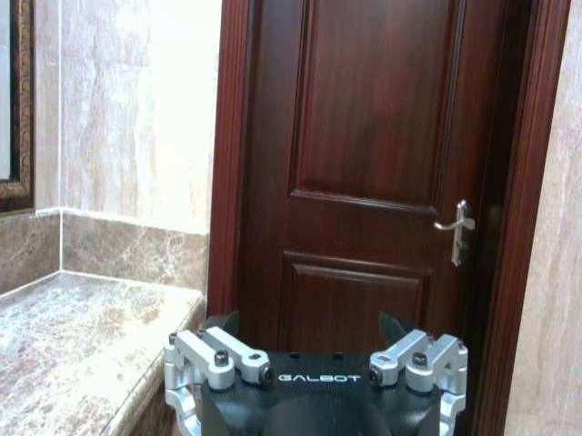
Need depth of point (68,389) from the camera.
41.7 centimetres
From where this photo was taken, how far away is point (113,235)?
73.7 centimetres
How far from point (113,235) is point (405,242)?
77.0 centimetres
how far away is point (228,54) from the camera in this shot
69.5 centimetres
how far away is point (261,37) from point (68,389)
68.8 centimetres
